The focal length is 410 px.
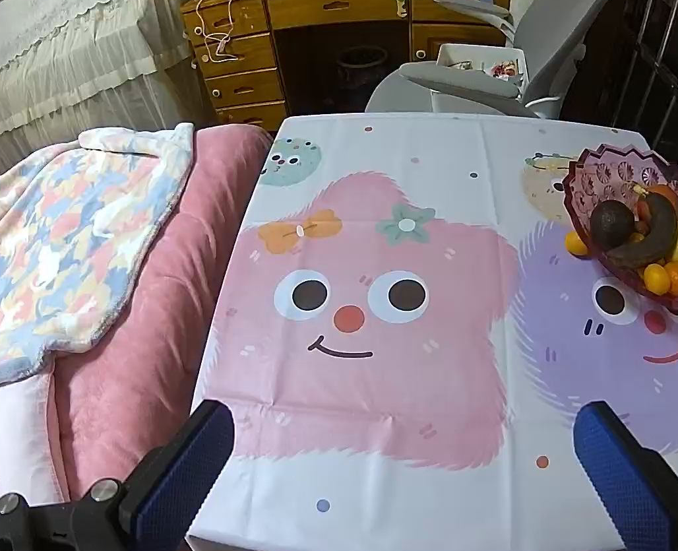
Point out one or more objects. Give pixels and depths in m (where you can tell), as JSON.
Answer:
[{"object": "floral blanket", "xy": [39, 245]}, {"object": "grey office chair", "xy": [541, 41], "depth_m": 0.740}, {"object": "pink glass fruit bowl", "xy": [599, 179]}, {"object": "wooden desk", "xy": [336, 8], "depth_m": 1.182}, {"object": "cartoon tablecloth", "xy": [376, 344], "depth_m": 0.428}]

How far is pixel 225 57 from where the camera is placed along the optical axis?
4.510 feet

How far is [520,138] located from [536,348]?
37.4cm

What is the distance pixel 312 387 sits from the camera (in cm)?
41.2

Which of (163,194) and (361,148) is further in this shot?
(163,194)

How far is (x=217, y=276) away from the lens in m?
0.784

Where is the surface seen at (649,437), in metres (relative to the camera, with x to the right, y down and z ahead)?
(0.316, 0.169, 0.306)

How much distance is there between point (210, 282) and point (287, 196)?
0.929 ft

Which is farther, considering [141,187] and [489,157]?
[141,187]

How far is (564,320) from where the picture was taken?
402 millimetres

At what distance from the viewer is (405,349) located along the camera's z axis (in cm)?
41.8

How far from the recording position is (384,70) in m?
1.678

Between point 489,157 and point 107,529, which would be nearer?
point 107,529

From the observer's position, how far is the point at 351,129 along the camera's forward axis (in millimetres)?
653

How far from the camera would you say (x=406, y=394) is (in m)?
0.390

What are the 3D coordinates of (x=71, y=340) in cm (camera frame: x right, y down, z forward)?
(-48.6, 10.7, 60.9)

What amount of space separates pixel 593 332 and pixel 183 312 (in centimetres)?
64.6

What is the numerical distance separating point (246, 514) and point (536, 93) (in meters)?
0.894
